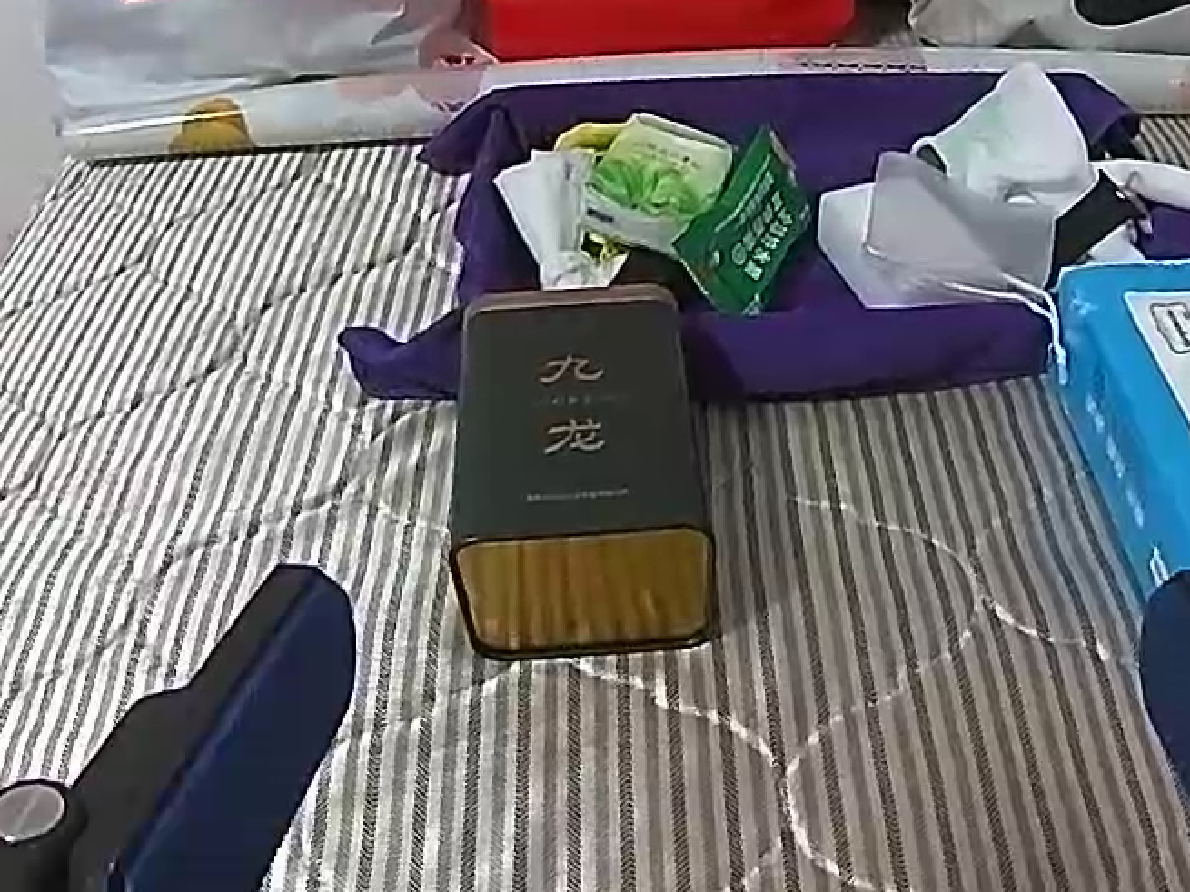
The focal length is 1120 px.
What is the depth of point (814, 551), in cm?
39.4
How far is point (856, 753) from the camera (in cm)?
32.7
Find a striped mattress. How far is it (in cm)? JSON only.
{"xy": [584, 800], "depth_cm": 31.1}
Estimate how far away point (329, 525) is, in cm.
39.4
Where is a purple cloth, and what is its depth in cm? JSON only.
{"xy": [860, 333], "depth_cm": 43.9}
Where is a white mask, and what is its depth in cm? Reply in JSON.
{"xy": [923, 235], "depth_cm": 48.0}
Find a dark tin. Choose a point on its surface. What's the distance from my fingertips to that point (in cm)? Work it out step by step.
Where the fingertips would meet: at (746, 570), depth ≈ 13.1 cm
Dark tin: at (580, 460), depth ≈ 34.0 cm
Forward = object depth − fingertip depth = 34.0 − 13.1 = 20.9 cm
Right of the fingertips ≈ -5.2 cm
Down from the fingertips ≈ 2.1 cm
Straight-line distance = √(forward² + right² + down²) = √(20.9² + (-5.2)² + 2.1²) = 21.6 cm
